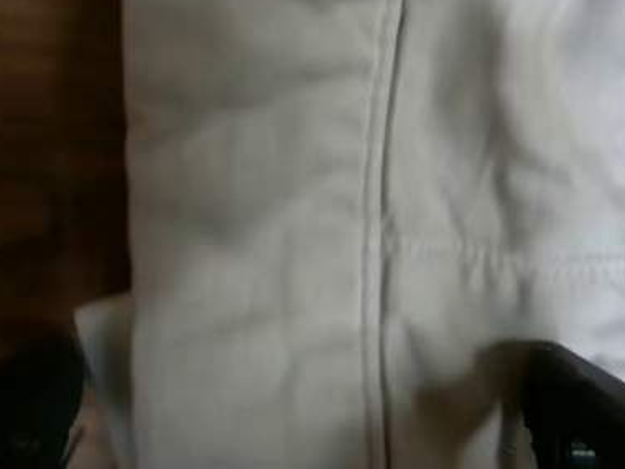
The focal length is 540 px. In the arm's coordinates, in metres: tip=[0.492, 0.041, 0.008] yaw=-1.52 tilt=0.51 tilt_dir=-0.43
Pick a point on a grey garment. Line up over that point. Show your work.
Grey garment: at (388, 180)
Where the gripper would land: (302, 363)
Gap right in the image ≈ 0.012 m
Gap up in the image ≈ 0.033 m
Image right, in the arm's axes = (cos(yaw), sin(yaw)) = (cos(-1.52), sin(-1.52)) = (0.051, -0.999)
Image up, in the arm's axes = (-sin(yaw), cos(yaw)) = (0.999, 0.051)
Move = gap right × image right + gap up × image up = 0.012 × (0.051, -0.999) + 0.033 × (0.999, 0.051) = (0.034, -0.010) m
New position = tip + move = (0.492, 0.041) + (0.034, -0.010) = (0.526, 0.031) m
Length of the move = √(0.034² + (-0.010)²) = 0.035 m
Lined up to begin with (within 0.02 m)? 0.035 ≥ 0.02, so no
